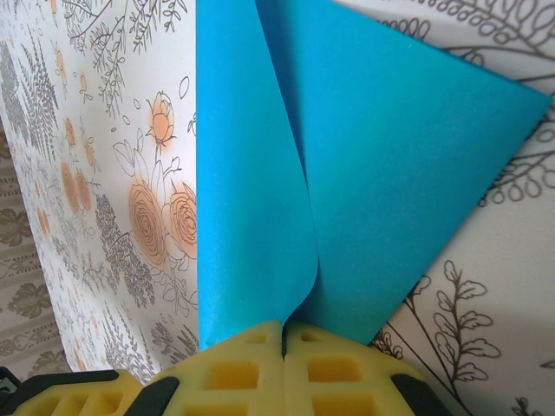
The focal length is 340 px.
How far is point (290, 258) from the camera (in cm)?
8.3
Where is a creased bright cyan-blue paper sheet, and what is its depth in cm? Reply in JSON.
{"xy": [351, 142], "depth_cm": 6.5}
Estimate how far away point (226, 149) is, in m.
0.087
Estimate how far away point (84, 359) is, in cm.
41.9
